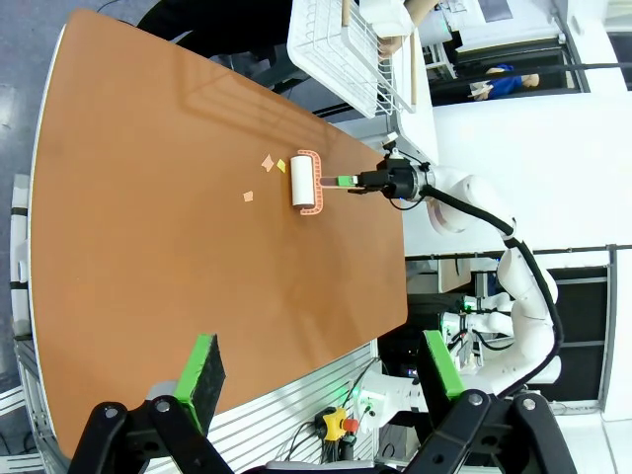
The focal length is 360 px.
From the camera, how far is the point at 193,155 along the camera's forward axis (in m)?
0.504

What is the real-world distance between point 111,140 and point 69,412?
1.083 ft

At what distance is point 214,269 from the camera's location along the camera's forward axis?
20.68 inches

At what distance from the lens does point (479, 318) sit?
1942 mm

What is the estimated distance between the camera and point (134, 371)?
39.0 cm

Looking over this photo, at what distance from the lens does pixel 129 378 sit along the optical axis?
382 mm

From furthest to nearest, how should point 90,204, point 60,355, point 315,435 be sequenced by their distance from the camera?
point 315,435
point 90,204
point 60,355

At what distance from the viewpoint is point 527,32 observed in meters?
2.570

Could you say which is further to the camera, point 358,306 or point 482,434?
point 358,306

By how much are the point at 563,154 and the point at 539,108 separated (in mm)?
339

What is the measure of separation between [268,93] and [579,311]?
3097 mm

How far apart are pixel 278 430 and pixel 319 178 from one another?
57.6cm

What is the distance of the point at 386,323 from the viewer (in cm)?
107.3

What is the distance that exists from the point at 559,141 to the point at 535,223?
568mm

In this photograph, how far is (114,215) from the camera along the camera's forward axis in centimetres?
38.8

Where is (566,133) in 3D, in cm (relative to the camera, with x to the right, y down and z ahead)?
(162.2, -70.2, 184.4)

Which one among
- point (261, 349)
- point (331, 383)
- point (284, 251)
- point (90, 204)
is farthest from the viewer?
point (331, 383)

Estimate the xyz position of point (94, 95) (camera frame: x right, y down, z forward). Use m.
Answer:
(-0.276, -0.184, 0.361)

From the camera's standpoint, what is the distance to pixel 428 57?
2654 millimetres

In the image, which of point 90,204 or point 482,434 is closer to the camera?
point 482,434

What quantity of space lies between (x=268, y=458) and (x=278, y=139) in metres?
0.691

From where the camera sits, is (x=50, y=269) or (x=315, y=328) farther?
(x=315, y=328)

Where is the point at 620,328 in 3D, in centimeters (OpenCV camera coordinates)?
(249.9, 70.5, 210.1)
